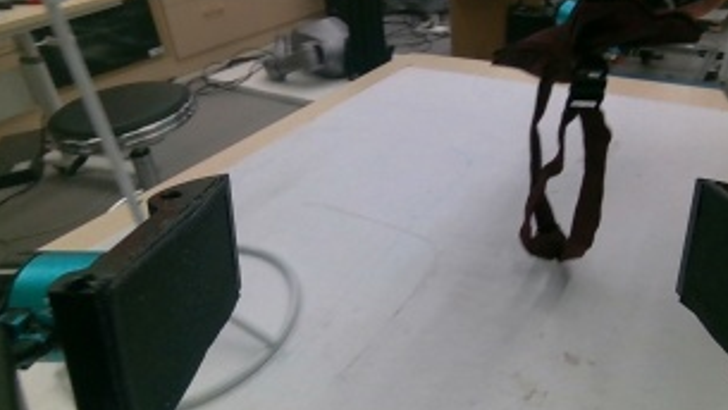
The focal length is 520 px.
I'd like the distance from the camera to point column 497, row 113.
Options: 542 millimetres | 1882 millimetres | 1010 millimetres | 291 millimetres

542 millimetres

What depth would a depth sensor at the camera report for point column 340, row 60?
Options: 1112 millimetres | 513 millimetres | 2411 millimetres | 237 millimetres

2411 millimetres

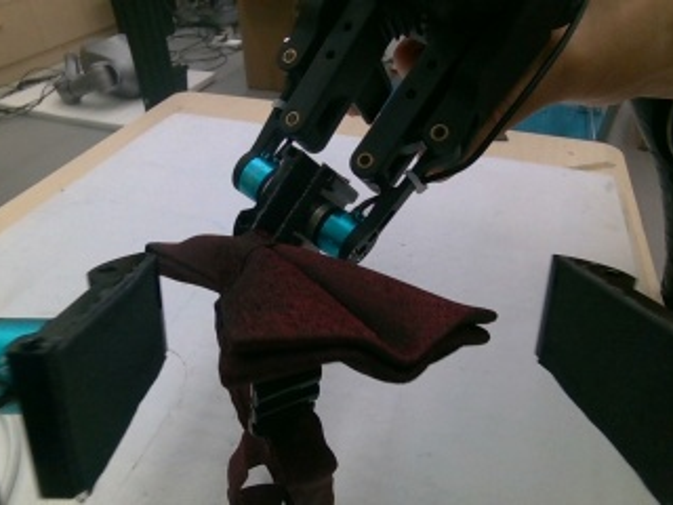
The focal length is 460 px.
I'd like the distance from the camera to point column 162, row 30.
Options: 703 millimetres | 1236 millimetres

1236 millimetres

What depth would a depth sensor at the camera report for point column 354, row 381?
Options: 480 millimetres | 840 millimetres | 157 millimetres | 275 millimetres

275 millimetres

